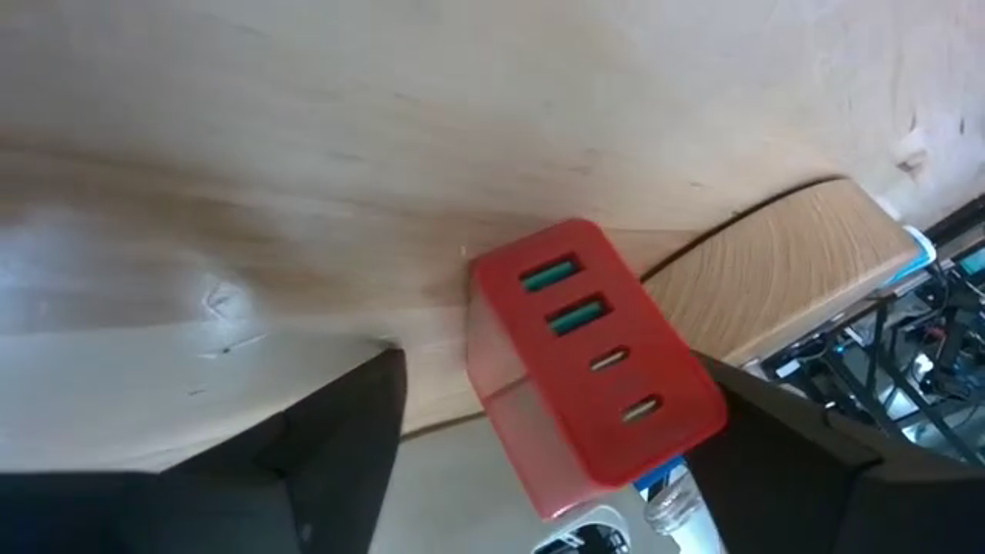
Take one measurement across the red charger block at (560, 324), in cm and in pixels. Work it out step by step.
Real size ≈ 4.5 cm
Endpoints: (517, 242), (640, 475)
Size in the image = √((640 - 517)² + (475 - 242)²) = 263 px
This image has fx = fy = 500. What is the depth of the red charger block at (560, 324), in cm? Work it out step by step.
Distance = focal length · real size / size in the image = 500 · 4.5 / 263 = 8.6 cm
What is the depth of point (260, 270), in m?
0.072
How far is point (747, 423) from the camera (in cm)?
7.7
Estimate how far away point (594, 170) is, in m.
0.090
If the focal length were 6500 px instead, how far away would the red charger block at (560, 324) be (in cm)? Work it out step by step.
Distance = focal length · real size / size in the image = 6500 · 4.5 / 263 = 111.2 cm
